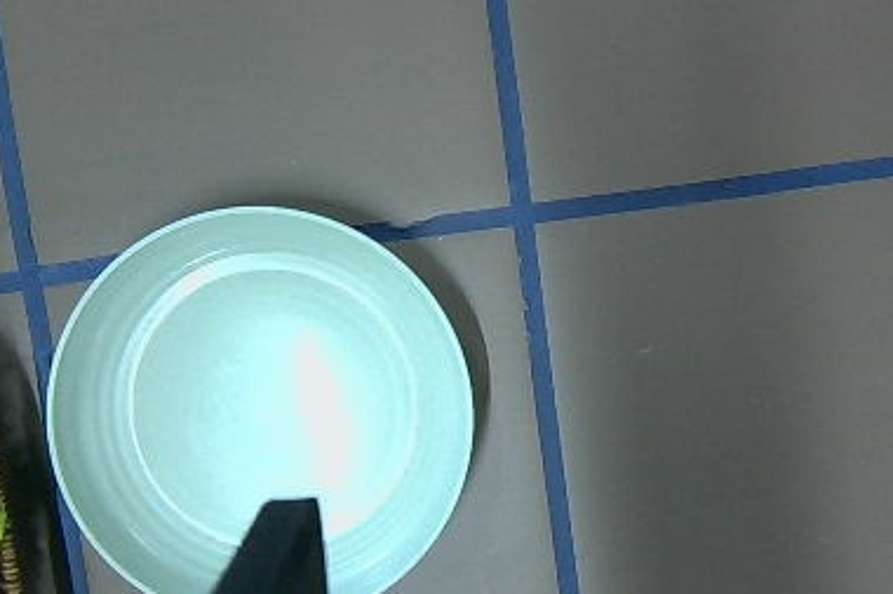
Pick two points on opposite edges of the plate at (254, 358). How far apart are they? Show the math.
Physical size ~ 19.3 cm
Edge pixels: (48, 410), (471, 410)
Size in pixels = 471 - 48 = 423 px
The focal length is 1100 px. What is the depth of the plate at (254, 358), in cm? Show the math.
Distance from the camera = focal length * physical size / size in pixels = 1100 * 19.3 / 423 = 50.2 cm
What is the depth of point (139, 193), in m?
0.519
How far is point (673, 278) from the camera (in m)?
0.528
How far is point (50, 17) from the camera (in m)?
0.512
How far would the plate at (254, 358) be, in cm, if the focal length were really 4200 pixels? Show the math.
Distance from the camera = focal length * physical size / size in pixels = 4200 * 19.3 / 423 = 191.6 cm
